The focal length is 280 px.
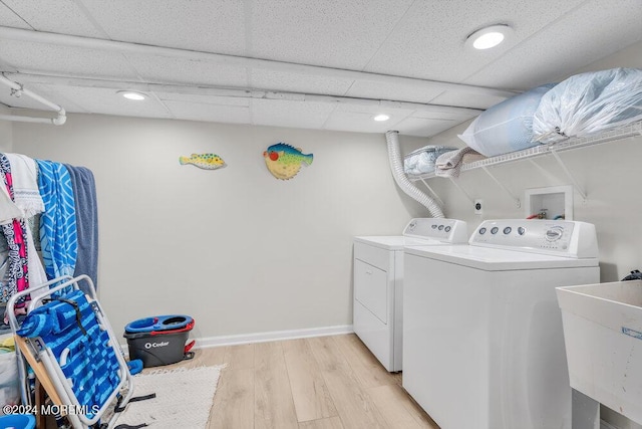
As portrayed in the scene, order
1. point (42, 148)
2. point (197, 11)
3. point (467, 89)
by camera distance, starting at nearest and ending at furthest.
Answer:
point (197, 11) → point (467, 89) → point (42, 148)

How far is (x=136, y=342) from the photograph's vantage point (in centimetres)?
226

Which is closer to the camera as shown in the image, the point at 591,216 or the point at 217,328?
the point at 591,216

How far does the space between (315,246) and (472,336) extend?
1.76 m

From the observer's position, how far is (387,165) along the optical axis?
305 centimetres

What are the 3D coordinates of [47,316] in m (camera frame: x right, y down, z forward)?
(-1.33, 0.50, 1.37)

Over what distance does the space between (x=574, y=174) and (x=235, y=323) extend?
285cm

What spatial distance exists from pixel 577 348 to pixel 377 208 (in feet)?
6.68

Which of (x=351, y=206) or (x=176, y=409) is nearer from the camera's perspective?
(x=176, y=409)

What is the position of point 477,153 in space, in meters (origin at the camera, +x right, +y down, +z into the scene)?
(1.17, -0.46, 2.10)

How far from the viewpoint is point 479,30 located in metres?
1.35

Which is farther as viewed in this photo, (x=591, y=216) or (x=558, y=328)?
(x=591, y=216)

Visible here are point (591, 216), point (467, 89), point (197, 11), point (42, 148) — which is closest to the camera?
point (197, 11)

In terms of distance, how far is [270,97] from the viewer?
2037mm

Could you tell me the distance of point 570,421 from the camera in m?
1.36

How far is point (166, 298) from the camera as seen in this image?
8.46ft

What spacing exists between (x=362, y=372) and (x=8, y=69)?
122 inches

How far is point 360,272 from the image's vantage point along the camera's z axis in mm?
2730

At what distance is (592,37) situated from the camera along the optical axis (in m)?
1.38

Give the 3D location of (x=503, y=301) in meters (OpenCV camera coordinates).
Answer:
(0.81, 0.39, 1.26)

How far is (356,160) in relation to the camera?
2979mm

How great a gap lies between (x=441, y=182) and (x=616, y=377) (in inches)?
88.5

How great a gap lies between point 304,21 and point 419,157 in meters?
1.63
